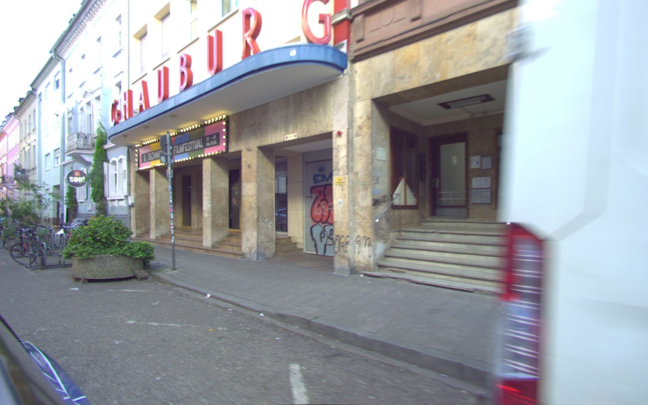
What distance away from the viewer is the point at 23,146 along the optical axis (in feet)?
117

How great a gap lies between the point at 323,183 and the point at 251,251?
8.91 ft

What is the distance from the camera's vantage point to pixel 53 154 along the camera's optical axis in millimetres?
25760

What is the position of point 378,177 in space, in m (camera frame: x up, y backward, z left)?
(0.47, -6.75, -1.19)

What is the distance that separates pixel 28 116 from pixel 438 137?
41225 mm

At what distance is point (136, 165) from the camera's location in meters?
14.3

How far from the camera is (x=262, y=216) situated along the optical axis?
8.91 m

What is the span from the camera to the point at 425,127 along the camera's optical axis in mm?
9037

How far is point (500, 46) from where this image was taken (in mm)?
1119

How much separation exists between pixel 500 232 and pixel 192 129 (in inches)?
372

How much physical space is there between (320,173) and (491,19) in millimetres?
8640

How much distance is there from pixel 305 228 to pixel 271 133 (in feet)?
9.87

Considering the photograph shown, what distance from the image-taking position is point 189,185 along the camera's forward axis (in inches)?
653

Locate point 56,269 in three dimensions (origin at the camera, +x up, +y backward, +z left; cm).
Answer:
(-177, -900, 702)

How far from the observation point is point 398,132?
795cm

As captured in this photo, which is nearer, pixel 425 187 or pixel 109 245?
pixel 109 245

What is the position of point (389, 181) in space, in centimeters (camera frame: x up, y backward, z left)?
(40, -706, -148)

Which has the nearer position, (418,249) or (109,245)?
(418,249)

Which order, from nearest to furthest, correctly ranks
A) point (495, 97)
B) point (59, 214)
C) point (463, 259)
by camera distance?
point (495, 97) < point (463, 259) < point (59, 214)

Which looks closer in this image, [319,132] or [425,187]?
[319,132]

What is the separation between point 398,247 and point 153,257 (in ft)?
19.0

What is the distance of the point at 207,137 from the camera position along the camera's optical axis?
1039 centimetres

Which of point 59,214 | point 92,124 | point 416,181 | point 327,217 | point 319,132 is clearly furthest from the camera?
point 59,214
